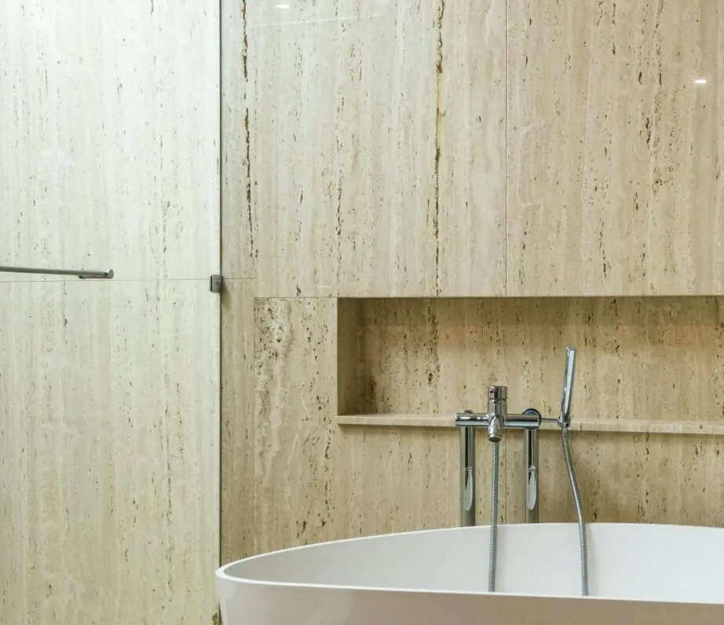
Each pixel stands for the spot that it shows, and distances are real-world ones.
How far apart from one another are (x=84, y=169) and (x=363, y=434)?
1127mm

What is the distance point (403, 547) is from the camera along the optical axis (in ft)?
10.6

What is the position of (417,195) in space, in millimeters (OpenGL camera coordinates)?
(148, 316, -3553)

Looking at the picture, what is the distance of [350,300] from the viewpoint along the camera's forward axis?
3725 mm

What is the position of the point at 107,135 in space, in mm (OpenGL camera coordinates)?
(-610, 424, -3089)

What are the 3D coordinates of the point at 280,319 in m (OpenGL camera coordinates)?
(-0.23, -0.02, -3.69)

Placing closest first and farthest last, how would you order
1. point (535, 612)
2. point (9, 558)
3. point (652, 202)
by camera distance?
point (535, 612), point (9, 558), point (652, 202)

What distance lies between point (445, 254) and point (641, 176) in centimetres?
54

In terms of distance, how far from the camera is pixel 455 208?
3.52 m

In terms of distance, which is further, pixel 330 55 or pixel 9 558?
pixel 330 55

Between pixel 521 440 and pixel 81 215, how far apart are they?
131cm

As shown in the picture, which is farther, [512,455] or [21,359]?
[512,455]

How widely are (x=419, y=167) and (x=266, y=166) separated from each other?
448 millimetres

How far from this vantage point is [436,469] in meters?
3.56

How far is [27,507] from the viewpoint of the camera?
278cm

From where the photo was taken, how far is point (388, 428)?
3.60 m

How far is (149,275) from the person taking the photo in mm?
3298

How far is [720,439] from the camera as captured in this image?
11.0ft

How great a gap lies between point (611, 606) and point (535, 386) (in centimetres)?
137

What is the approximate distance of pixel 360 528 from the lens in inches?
143

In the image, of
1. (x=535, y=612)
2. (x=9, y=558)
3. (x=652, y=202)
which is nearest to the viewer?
(x=535, y=612)

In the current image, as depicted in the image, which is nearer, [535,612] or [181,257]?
[535,612]

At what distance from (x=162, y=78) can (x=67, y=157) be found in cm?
50
